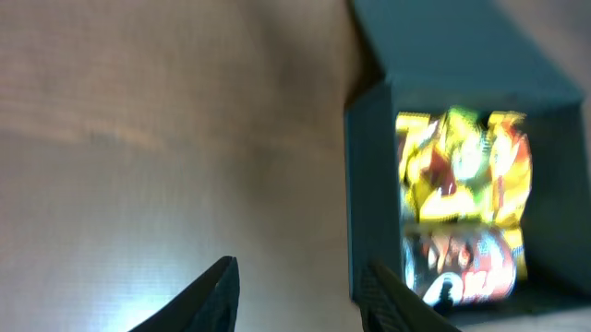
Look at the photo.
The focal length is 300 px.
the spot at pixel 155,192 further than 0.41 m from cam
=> nope
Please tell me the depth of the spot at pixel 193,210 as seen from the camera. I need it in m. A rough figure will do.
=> 0.25
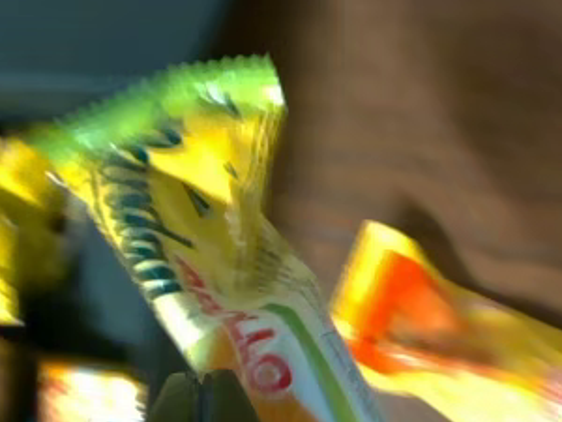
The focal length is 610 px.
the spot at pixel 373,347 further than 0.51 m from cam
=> nope
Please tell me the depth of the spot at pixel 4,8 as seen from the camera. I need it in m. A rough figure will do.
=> 0.26
